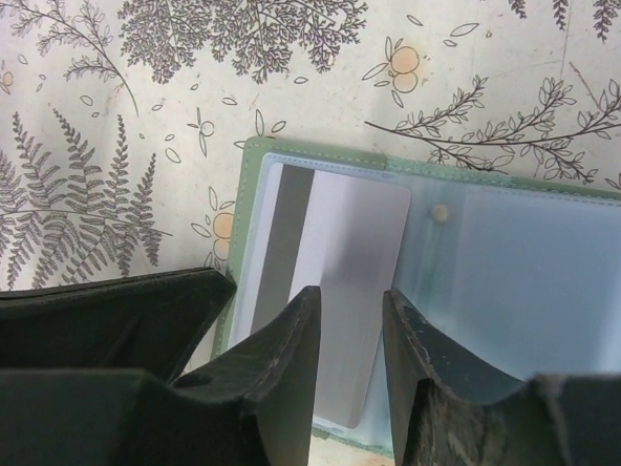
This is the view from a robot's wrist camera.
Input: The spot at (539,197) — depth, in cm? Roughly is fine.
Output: 13 centimeters
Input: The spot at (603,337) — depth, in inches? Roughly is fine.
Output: 5 inches
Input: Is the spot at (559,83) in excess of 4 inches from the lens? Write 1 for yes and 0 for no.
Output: 1
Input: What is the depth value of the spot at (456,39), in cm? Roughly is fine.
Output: 15 centimeters
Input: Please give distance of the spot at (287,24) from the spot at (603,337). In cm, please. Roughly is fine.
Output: 15 centimeters
